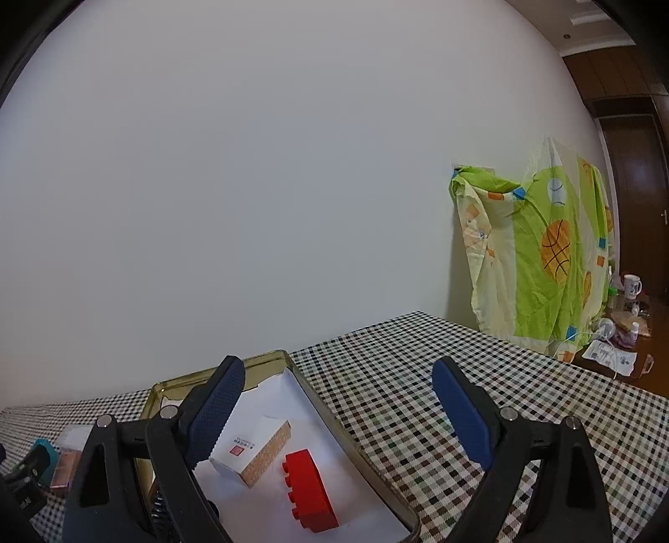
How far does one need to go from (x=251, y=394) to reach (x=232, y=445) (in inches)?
4.78

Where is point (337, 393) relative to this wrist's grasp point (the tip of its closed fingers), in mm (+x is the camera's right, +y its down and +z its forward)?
(-1, 98, 175)

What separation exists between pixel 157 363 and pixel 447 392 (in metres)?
0.450

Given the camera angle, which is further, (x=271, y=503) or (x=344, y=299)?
(x=344, y=299)

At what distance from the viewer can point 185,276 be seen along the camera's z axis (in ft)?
1.161

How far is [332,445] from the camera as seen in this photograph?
0.684 ft

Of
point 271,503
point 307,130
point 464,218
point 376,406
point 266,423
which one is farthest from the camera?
point 464,218

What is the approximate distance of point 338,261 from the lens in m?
0.446

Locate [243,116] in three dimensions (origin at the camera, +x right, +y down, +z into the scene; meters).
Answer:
(-0.154, -0.277, 0.333)

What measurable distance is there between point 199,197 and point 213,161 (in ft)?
0.205

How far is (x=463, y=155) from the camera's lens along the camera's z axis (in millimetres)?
517

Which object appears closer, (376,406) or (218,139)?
(376,406)

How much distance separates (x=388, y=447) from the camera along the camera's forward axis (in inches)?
7.96

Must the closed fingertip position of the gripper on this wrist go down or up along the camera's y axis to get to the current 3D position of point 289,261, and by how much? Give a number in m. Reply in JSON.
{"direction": "up", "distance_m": 0.077}

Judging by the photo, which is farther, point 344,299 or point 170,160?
point 344,299

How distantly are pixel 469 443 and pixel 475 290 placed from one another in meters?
0.469

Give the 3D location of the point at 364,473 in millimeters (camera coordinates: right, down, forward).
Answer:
(21, 143, 159)

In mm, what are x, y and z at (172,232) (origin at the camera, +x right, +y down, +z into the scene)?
(-255, -83, 334)

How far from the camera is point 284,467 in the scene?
16.0 cm

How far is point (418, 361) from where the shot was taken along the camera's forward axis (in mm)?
342

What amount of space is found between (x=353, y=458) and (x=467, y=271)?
0.530m

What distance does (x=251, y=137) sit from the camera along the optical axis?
348 mm

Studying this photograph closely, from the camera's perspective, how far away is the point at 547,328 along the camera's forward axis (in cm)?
46.5

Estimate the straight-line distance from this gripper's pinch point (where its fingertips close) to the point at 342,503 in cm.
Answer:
12.8

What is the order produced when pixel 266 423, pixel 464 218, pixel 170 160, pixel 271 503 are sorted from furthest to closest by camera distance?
pixel 464 218
pixel 170 160
pixel 266 423
pixel 271 503

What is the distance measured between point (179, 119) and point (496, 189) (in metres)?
0.646

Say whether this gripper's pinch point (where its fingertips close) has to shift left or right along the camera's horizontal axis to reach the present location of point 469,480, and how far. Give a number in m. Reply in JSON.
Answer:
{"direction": "right", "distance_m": 0.103}
